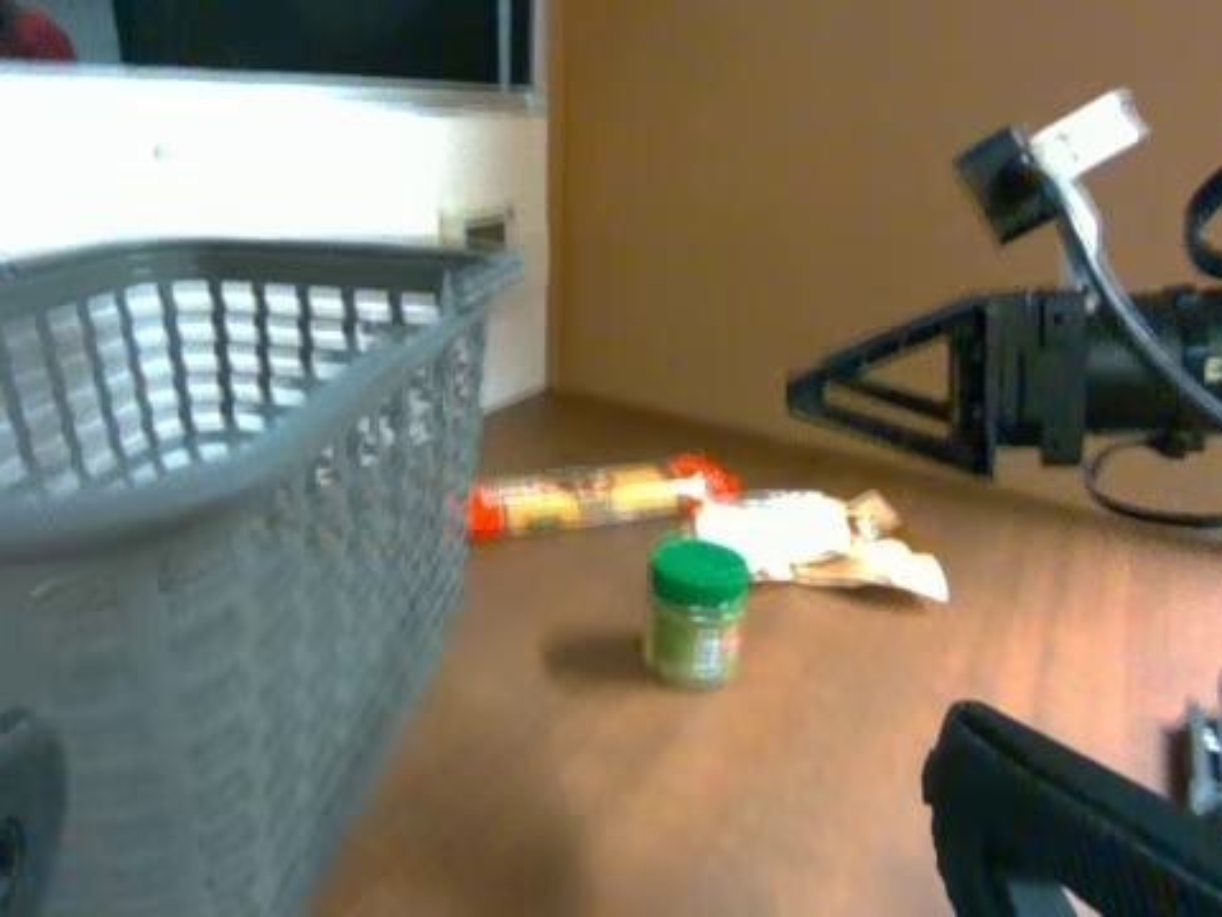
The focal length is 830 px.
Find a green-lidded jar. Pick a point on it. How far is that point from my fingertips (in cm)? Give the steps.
Where the fingertips would meet: pixel (517, 753), depth: about 9.5 cm
Green-lidded jar: pixel (696, 571), depth: about 55.1 cm
Forward = object depth - fingertip depth = 55.1 - 9.5 = 45.6 cm
Right of the fingertips: about 11.4 cm
Down from the fingertips: about 4.0 cm
Straight-line distance = sqrt(forward^2 + right^2 + down^2) = sqrt(45.6^2 + 11.4^2 + 4.0^2) = 47.2 cm
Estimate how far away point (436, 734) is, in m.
0.523
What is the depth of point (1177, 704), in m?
0.563
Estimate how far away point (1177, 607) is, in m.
0.677
